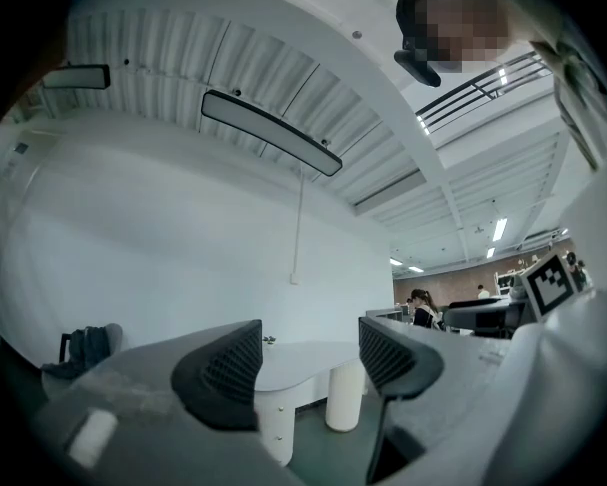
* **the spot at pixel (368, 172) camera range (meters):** 1.585
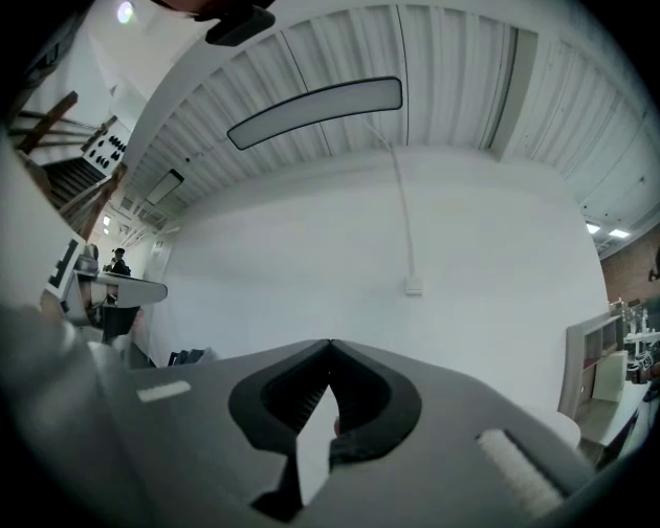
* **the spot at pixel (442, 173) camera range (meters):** 0.915
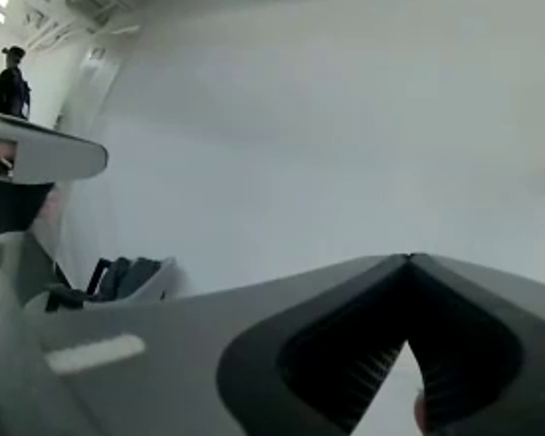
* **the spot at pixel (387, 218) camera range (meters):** 0.825
